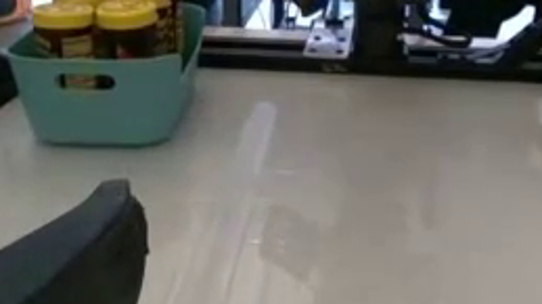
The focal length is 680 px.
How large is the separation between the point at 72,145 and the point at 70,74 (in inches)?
2.22

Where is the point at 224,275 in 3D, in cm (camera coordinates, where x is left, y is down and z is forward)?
(2.4, 6.4, 36.3)

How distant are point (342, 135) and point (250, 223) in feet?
0.44

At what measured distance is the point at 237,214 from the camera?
413 mm

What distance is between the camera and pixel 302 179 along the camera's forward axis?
0.45 metres

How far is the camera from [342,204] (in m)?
0.42

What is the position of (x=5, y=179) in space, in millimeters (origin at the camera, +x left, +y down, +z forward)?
(177, 17, 458)

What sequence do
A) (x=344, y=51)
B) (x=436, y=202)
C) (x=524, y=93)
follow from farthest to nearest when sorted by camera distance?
(x=344, y=51) > (x=524, y=93) > (x=436, y=202)

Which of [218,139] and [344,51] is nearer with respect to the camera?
[218,139]

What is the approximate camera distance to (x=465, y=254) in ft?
1.23

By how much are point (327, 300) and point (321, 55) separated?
0.35 meters

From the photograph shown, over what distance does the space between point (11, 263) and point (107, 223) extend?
0.047 ft

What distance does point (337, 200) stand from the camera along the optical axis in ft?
1.40

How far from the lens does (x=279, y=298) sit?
13.57 inches

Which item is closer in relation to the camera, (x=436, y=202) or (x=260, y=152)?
(x=436, y=202)

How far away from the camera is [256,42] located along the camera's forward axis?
0.69 metres

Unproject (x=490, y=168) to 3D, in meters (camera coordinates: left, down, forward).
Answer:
(-0.150, 0.011, 0.460)

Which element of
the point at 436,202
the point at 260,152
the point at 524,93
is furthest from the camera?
the point at 524,93

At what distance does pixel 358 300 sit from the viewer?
34.4 cm

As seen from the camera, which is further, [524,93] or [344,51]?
[344,51]

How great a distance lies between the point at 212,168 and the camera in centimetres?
46.6

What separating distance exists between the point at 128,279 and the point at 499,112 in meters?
0.49

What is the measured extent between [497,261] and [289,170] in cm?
14.9
